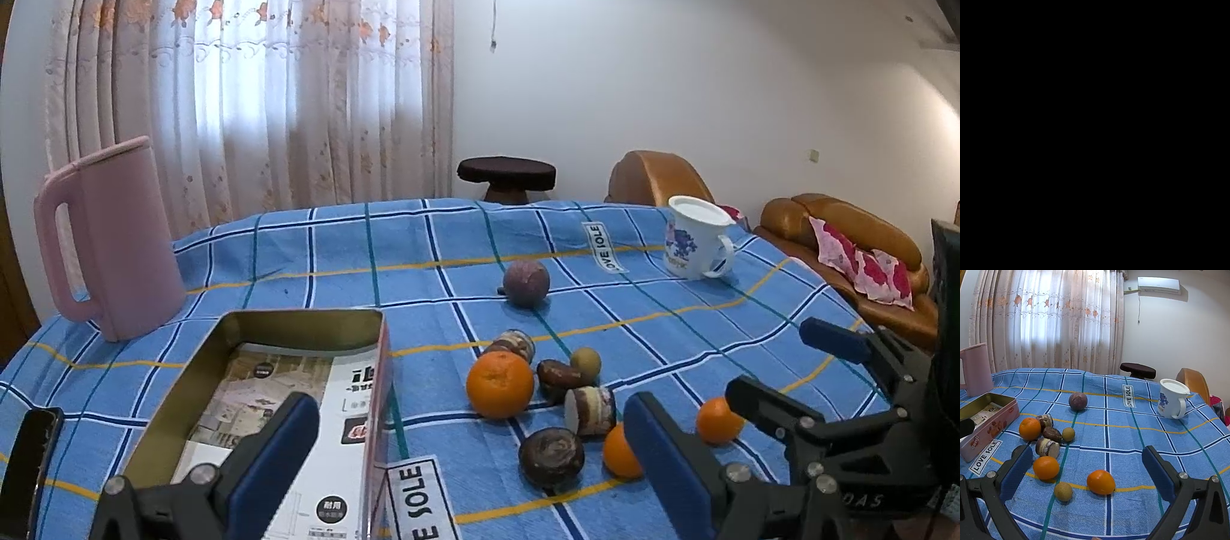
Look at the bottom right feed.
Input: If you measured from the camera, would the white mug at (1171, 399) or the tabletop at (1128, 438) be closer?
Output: The tabletop
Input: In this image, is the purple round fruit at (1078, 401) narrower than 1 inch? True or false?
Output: False
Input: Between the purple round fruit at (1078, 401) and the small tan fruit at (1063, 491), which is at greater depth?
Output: The purple round fruit
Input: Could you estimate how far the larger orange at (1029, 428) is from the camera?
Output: 9.2 inches
